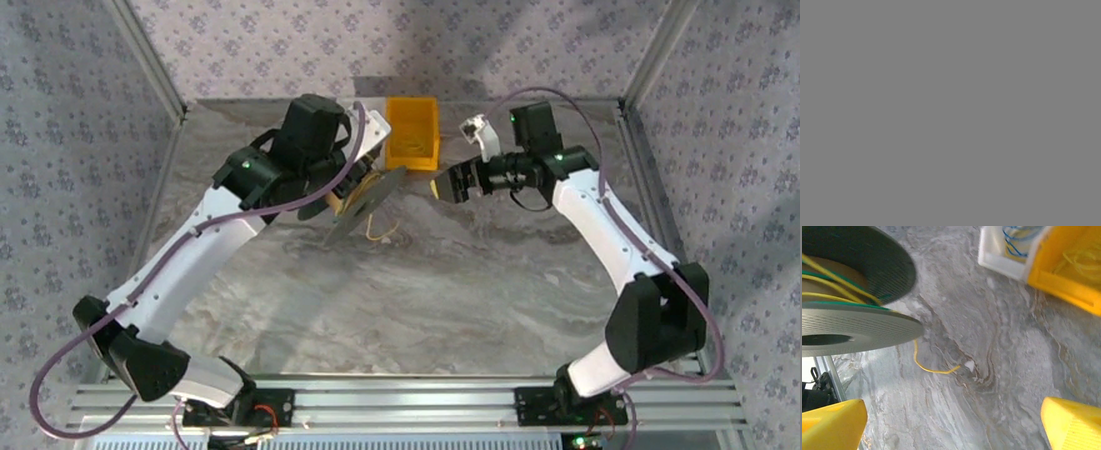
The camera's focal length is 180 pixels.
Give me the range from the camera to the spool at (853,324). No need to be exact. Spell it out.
Thirteen centimetres

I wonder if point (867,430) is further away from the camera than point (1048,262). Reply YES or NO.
YES

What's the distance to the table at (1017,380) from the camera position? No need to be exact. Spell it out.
Twenty-nine centimetres

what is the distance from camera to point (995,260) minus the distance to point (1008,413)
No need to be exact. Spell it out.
Seven centimetres

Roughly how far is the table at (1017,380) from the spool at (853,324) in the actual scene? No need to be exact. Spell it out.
Twenty-five centimetres

